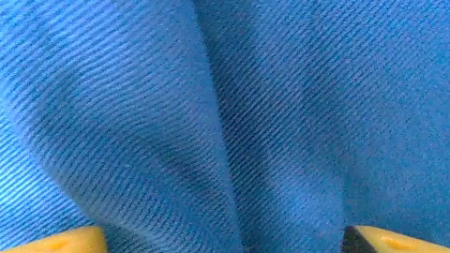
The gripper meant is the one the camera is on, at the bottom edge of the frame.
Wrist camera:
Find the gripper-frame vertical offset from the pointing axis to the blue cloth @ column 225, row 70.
up 4.0 cm
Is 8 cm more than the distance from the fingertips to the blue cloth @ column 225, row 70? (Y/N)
Y
